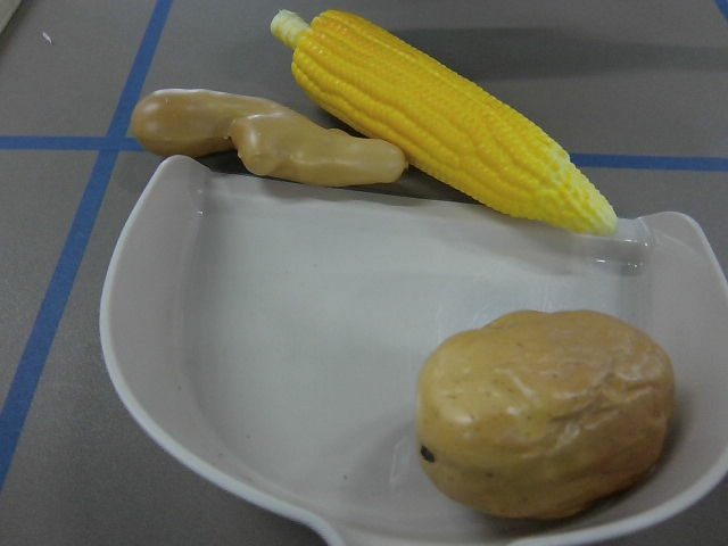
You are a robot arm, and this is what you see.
> How far back from the lens is the spot at pixel column 666, row 133 (mm)? Tell me briefly.
Around 302 mm.
> Estimate the distance between the camera and the spot at pixel column 211, row 389. [mm] Tell me briefly.
Depth: 209 mm.
> Does the spot at pixel column 108, row 213 sit beyond the 400 mm mark from the camera?
No
